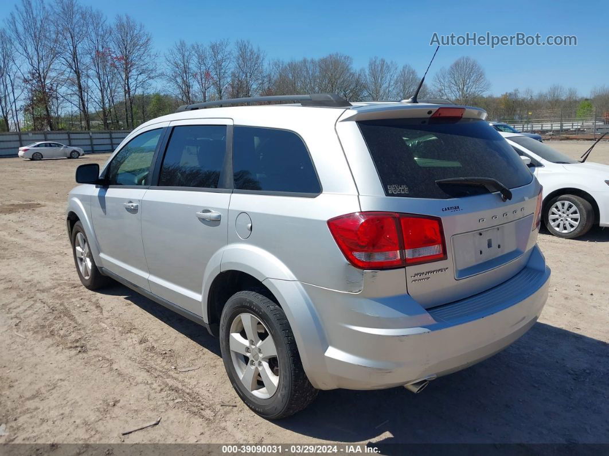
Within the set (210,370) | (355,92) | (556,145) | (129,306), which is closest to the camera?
(210,370)

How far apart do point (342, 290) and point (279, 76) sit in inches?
2021

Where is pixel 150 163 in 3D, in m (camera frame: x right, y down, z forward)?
(-1.32, -0.55, 4.02)

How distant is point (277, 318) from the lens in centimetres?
267

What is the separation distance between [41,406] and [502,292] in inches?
122

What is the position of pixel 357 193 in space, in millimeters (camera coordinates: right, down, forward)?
(269, -174, 2379)

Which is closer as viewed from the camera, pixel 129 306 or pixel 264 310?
pixel 264 310

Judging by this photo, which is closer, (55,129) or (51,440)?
(51,440)

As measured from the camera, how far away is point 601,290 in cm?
518

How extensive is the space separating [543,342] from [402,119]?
2.51 meters

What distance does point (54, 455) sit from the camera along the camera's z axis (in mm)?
2705

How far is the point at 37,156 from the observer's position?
114 ft

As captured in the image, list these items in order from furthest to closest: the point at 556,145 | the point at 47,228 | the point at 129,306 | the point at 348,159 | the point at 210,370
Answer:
the point at 556,145 > the point at 47,228 > the point at 129,306 > the point at 210,370 > the point at 348,159

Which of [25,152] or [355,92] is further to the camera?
[355,92]

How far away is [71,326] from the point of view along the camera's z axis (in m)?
4.45

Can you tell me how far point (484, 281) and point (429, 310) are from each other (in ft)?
1.58

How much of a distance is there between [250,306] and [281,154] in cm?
94

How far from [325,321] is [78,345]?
2.66m

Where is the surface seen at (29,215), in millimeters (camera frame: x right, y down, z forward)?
(-6174, -283, 10547)

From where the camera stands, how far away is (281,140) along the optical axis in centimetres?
289

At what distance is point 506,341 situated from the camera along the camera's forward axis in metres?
2.75

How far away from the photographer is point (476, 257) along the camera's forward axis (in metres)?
2.63

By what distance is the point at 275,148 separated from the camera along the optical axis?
2928mm
